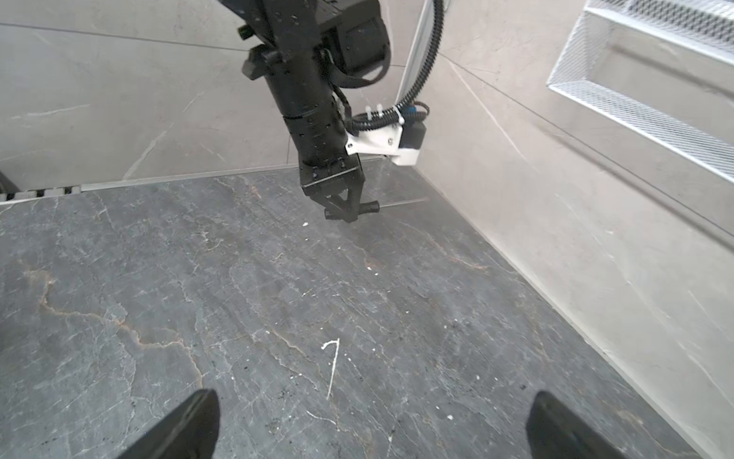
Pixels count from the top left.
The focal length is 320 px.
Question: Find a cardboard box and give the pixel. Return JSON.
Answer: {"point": null}

Question: Can the camera see the white scratch right now? Return JSON.
Answer: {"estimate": true}

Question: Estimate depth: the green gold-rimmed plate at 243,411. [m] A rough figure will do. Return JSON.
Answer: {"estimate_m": null}

